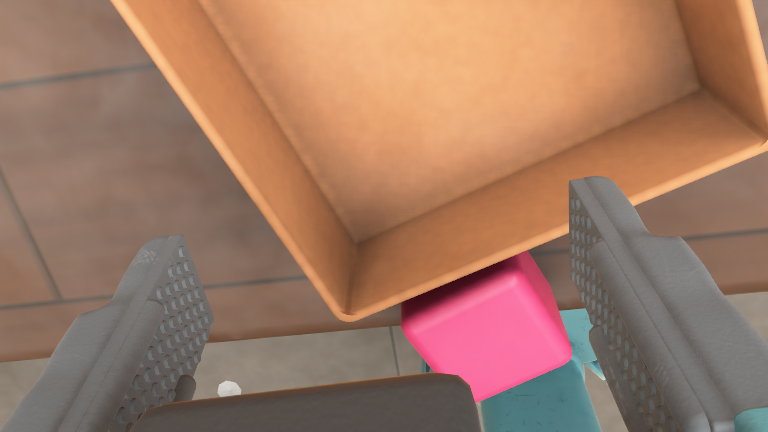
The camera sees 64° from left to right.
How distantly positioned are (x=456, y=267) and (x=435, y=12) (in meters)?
0.088

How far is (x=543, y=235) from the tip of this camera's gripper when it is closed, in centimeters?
6.5

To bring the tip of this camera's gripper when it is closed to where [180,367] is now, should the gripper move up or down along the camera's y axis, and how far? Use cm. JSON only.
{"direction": "down", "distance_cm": 2.5}

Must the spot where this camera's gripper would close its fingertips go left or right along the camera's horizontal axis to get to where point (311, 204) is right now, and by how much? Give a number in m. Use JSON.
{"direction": "left", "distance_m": 0.026}

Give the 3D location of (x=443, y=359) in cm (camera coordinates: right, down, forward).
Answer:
(2.2, 5.3, 22.9)

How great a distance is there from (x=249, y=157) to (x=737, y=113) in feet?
0.509

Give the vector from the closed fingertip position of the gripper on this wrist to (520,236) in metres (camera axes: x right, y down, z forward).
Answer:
(0.045, -0.003, 0.043)

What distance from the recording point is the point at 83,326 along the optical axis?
0.125 meters

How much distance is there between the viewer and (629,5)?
209 mm

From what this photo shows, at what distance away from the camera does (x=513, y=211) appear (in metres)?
0.216

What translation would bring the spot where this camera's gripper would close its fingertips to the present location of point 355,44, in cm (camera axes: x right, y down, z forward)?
(-0.9, -7.0, 6.0)

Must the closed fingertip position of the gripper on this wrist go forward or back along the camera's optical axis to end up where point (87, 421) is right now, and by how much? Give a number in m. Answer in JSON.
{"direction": "back", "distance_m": 0.055}

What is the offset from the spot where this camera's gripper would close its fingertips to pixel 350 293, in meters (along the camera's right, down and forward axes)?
(-0.011, 0.019, 0.067)

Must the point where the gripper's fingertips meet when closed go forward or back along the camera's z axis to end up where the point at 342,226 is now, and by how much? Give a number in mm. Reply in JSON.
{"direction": "forward", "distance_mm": 92}

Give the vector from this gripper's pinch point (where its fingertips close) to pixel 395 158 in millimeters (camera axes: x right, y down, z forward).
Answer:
(5, -32, 81)

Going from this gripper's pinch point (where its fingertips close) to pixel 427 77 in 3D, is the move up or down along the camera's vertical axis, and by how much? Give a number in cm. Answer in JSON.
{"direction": "up", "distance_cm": 6.0}

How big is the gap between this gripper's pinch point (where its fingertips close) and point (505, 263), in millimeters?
74

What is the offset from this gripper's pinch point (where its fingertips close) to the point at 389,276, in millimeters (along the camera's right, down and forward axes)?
(3, 12, 63)

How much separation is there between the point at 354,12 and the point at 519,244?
0.097m

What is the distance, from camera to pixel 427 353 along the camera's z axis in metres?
0.228
